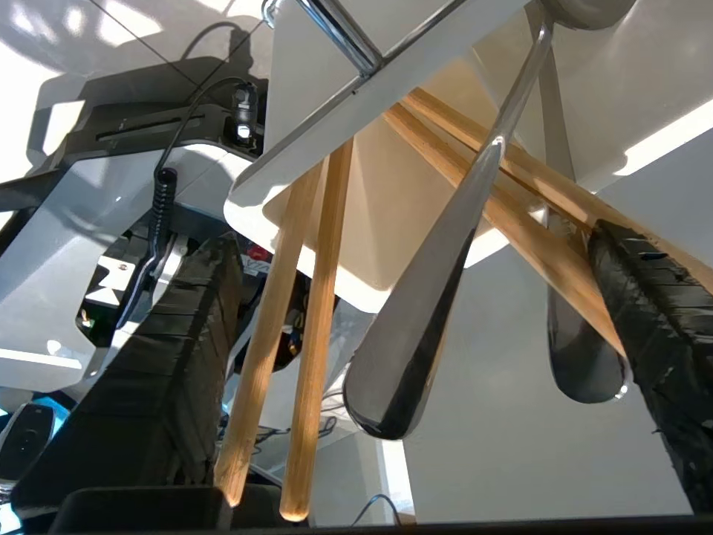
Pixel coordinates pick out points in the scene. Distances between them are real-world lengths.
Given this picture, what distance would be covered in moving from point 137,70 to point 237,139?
27.5 centimetres

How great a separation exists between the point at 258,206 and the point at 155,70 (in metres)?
0.66

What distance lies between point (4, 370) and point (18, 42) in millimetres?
467

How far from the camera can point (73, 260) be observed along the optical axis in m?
0.60

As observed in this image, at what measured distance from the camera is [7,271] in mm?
616

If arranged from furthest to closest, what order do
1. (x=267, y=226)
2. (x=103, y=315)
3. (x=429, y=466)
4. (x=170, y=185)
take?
(x=103, y=315)
(x=170, y=185)
(x=429, y=466)
(x=267, y=226)

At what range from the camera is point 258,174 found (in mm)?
136

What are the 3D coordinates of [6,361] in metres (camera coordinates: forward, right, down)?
(0.722, -0.513, 0.138)

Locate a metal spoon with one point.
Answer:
(422,296)

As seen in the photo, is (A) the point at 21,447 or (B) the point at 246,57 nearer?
(A) the point at 21,447

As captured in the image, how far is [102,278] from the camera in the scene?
0.68m

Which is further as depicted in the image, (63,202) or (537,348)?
(63,202)

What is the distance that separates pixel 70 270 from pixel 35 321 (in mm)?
123

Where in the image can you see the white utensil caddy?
[681, 81]

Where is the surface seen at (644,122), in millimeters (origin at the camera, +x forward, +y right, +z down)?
(143, 87, -44)

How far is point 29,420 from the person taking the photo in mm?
336

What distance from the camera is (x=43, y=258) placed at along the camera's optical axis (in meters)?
0.60

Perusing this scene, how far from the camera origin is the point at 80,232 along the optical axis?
573mm

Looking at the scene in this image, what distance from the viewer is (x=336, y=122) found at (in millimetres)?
123
